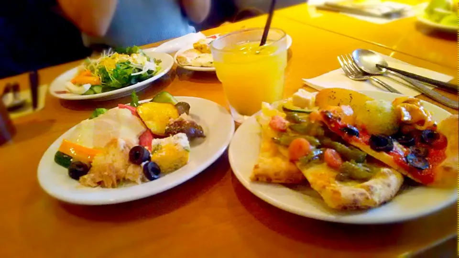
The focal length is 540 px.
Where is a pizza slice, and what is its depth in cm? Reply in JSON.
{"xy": [319, 157], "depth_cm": 43.5}
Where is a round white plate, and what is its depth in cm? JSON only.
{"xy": [134, 191], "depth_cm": 46.1}
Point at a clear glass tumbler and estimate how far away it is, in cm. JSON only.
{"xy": [250, 69], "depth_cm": 57.9}
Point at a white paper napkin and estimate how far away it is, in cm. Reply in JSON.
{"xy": [367, 85], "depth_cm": 62.5}
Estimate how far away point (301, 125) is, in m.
0.46
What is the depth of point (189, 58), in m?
0.77
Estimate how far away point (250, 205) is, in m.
0.46
